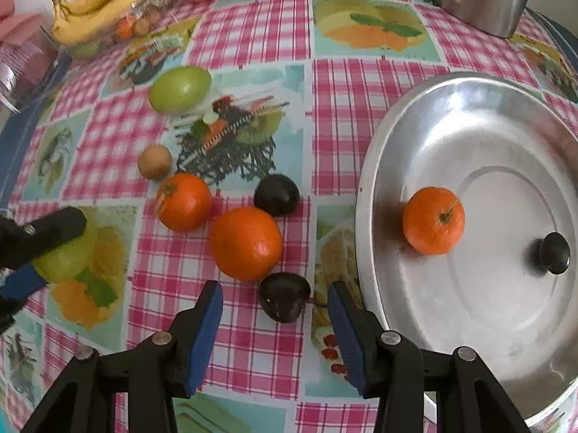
Q1. Could you tell me the width of the orange at (245,243)? Give it in cm.
A1. Approximately 3.8 cm

